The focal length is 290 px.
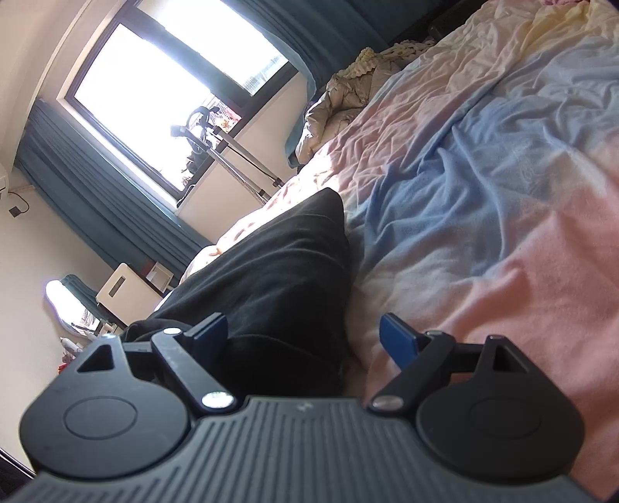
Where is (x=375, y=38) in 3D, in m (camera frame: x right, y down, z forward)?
(0.424, -1.227, 1.317)

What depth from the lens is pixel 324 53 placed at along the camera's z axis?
135.9 cm

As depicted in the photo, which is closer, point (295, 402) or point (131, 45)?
point (295, 402)

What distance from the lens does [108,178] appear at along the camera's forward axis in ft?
5.319

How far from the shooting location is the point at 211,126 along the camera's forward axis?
1.280 m

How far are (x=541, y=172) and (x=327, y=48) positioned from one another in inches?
64.42

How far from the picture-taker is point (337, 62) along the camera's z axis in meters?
1.391

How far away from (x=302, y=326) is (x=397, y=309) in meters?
0.063

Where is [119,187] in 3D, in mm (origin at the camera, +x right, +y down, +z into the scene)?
(-1255, -416, 1657)

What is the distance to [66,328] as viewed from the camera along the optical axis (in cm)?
123.3

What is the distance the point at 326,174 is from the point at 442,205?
1.025 feet

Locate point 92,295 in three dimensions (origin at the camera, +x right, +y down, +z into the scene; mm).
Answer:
(-1415, 311, 1549)

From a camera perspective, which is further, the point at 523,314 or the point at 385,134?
the point at 385,134

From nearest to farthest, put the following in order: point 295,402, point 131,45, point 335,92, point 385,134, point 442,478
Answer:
point 442,478 → point 295,402 → point 385,134 → point 335,92 → point 131,45

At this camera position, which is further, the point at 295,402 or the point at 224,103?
the point at 224,103

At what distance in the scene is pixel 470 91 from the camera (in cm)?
28.1

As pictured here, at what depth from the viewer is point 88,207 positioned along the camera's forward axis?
5.583 ft

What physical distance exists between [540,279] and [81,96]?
265.0 cm

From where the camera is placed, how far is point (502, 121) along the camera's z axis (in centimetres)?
19.4

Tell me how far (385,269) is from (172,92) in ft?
6.708

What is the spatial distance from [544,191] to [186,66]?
203.8cm

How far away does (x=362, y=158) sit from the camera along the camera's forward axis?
43.6 centimetres

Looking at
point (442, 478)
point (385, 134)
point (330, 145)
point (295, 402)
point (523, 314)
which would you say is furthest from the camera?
point (330, 145)
